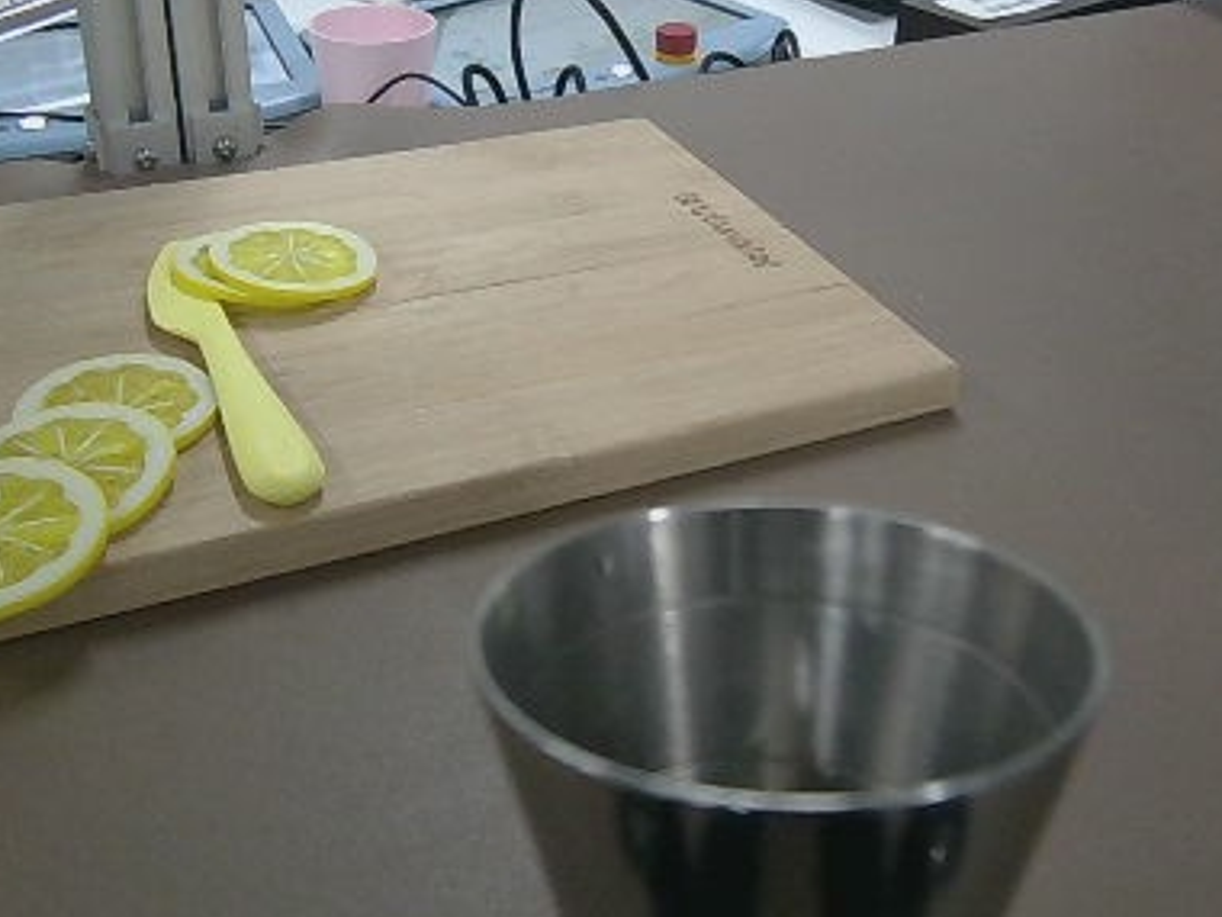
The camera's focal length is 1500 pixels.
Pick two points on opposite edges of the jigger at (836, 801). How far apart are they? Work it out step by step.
Actual span ≈ 3.8 cm
Opposite edges: (522, 801), (1053, 801)
Span in the image = 1053 − 522 = 531 px
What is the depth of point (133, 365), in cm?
45.9
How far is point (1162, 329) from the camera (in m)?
0.550
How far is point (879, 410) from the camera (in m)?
0.480
